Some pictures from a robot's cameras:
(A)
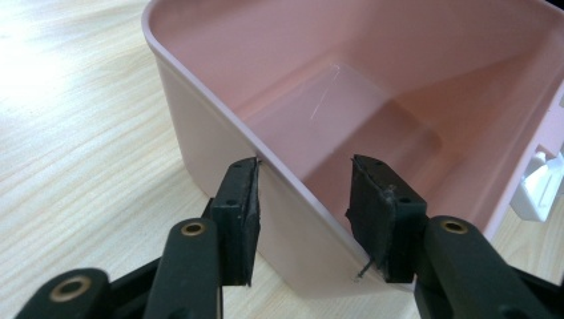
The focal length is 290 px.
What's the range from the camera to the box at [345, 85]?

30.1 centimeters

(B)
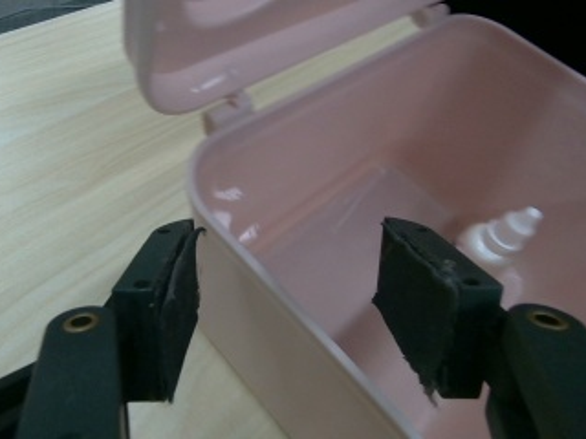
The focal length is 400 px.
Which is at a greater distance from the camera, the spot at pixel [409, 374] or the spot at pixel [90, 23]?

The spot at pixel [90, 23]

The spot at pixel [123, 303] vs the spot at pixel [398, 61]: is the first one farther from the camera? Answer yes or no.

No

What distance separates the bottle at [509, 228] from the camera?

22.6 centimeters

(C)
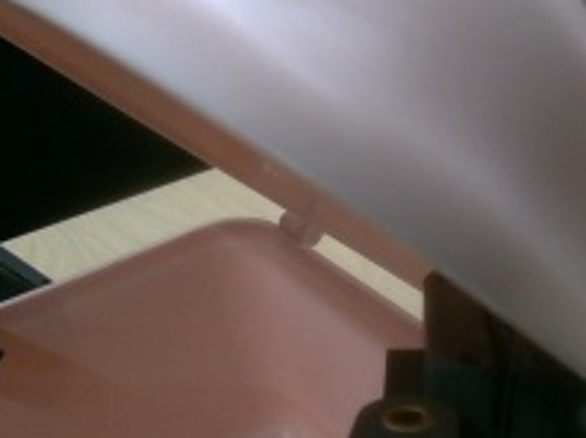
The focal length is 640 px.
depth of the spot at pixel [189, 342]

29.8 centimeters

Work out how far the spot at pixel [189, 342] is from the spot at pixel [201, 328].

0.8 centimeters

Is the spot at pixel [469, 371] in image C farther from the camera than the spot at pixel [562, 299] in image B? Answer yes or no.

No

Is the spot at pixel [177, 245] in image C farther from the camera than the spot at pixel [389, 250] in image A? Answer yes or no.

Yes

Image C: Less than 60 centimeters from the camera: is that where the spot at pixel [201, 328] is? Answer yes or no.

Yes

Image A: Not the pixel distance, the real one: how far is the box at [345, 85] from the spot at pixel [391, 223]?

25.1 centimeters

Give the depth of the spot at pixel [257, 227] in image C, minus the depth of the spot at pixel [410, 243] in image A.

21.4 centimeters

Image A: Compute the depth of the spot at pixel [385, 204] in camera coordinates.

7.4 centimeters

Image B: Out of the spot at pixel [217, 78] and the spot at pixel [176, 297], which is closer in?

The spot at pixel [176, 297]

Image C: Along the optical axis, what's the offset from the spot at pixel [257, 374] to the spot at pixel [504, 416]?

-24.4 centimeters

